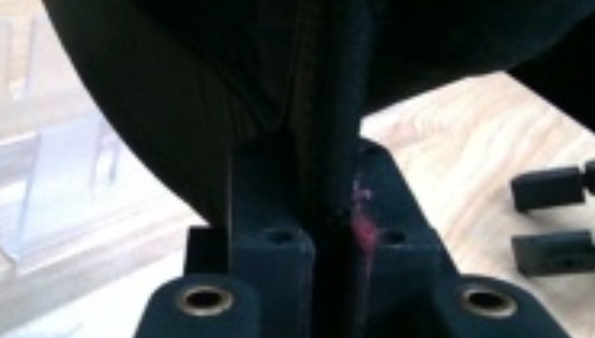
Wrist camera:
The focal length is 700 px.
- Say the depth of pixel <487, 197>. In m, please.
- 0.443 m
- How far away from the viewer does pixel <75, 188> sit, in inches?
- 10.4 in
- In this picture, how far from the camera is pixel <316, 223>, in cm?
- 8.8 cm
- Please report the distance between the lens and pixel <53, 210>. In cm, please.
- 26.4 cm
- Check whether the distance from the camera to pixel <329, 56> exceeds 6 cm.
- Yes
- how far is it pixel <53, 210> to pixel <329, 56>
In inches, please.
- 8.3 in
